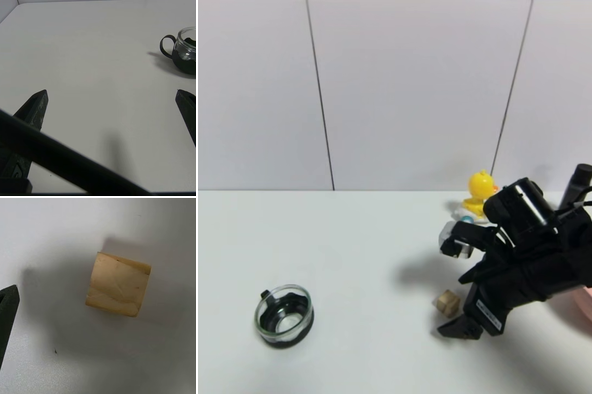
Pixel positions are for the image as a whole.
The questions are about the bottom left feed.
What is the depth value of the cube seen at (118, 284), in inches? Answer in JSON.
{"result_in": 4.5}
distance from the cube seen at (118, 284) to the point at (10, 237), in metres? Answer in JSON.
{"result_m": 0.070}
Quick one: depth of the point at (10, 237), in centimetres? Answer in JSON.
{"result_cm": 14.1}
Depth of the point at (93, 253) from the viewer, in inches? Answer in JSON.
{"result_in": 5.5}
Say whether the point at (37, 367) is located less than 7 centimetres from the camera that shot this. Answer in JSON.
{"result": false}
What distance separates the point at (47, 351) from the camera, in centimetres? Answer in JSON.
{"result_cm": 14.4}
